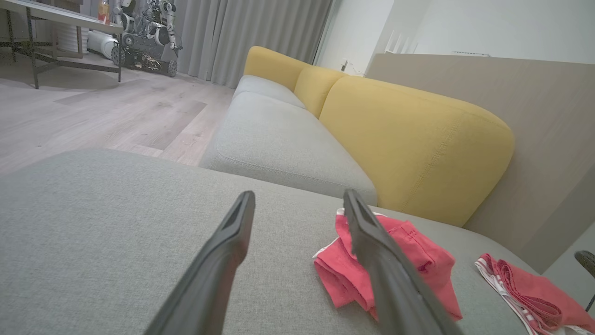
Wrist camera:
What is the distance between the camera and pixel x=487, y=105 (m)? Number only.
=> 0.833
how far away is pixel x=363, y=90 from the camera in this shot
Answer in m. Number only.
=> 1.139
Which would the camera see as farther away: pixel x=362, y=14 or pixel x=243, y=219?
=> pixel x=362, y=14
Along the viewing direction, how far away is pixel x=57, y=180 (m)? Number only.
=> 0.298
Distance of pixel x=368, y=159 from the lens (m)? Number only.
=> 0.926
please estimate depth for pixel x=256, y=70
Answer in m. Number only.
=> 2.709
